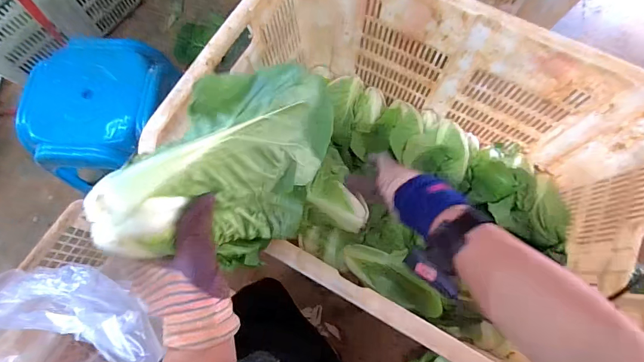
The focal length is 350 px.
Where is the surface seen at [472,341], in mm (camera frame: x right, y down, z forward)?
(261, 279, 602)

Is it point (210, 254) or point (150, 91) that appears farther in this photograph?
point (150, 91)

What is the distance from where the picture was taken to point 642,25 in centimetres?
91.9

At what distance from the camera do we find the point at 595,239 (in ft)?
1.85

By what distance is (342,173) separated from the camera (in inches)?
24.14

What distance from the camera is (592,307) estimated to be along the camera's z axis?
0.27m

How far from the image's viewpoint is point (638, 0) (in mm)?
930

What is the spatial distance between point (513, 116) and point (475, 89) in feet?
0.30

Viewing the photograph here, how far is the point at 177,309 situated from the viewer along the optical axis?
26.6cm

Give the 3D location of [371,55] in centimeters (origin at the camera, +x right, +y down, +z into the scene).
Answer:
(10.3, -26.2, 72.4)

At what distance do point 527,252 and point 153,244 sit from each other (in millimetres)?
325

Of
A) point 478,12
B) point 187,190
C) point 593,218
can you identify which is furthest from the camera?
point 593,218

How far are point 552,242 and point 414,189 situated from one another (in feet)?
1.22

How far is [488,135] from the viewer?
752 mm

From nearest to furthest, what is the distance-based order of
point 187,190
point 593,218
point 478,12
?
point 187,190
point 478,12
point 593,218

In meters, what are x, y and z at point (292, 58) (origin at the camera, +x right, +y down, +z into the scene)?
(-0.062, -0.258, 0.734)

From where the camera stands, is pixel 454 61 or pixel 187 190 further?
pixel 454 61

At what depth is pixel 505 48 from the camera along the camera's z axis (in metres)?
0.54

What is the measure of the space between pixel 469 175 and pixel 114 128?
2.262 ft

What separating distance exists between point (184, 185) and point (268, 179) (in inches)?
3.45

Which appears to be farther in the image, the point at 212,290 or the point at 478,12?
the point at 478,12

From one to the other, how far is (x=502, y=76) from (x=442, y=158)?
17.4 cm

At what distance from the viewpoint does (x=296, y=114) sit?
0.36 metres
